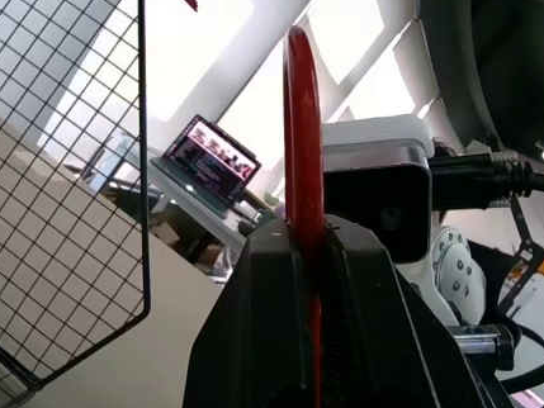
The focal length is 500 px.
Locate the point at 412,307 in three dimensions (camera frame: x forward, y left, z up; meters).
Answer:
(0.070, -0.019, -0.014)

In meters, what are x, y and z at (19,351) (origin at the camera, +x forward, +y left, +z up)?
(0.272, 0.139, -0.081)

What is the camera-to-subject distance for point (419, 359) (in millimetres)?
62

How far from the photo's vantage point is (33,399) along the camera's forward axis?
0.247 m

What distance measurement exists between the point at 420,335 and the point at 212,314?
2.9cm

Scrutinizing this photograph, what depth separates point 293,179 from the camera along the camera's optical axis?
0.277ft

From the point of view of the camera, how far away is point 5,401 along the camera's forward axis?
235mm

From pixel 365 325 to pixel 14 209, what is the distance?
1.465ft

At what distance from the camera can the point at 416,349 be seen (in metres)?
0.063

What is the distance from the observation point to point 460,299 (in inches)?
10.19

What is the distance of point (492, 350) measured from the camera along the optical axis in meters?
0.154

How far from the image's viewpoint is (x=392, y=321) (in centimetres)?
6.6

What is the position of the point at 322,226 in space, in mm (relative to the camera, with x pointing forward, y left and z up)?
(85, -9, -4)

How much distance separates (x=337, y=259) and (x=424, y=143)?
3.77 inches

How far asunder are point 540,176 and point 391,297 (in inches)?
5.32

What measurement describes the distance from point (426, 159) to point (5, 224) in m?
0.353

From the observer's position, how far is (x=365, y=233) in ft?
0.271
